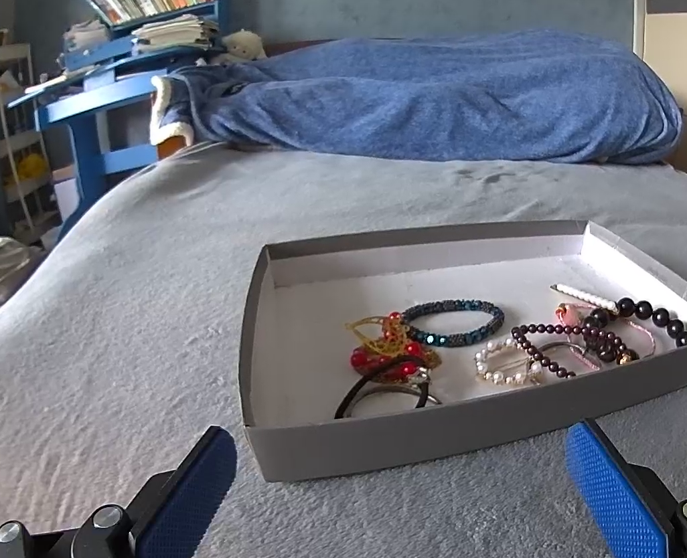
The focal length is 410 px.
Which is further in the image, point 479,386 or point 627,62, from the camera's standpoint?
point 627,62

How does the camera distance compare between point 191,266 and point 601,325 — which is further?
point 191,266

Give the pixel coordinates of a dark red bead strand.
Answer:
[564, 340]

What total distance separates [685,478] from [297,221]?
440 millimetres

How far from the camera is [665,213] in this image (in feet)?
1.646

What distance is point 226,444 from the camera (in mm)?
105

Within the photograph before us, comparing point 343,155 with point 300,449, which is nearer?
point 300,449

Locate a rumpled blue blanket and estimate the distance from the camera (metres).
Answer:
[436, 99], 0.900 metres

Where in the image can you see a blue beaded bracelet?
(453, 323)

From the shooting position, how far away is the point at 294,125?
3.070ft

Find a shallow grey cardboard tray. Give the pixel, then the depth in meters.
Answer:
[470, 437], 0.158 meters

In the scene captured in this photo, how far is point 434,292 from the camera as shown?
11.75 inches

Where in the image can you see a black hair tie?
[386, 393]

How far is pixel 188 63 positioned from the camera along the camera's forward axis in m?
1.164

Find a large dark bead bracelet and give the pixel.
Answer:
(657, 320)

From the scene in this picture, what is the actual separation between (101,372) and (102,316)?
3.02 inches

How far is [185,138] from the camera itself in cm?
91.8

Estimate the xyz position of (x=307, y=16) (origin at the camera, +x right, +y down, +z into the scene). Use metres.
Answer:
(-0.188, -1.106, 1.485)

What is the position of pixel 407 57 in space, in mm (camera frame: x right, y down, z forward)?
(161, -638, 1053)

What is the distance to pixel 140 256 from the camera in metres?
0.406

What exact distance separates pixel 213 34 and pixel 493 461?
1.518 metres

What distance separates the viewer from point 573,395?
6.15 inches

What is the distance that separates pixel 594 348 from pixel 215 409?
0.726 feet
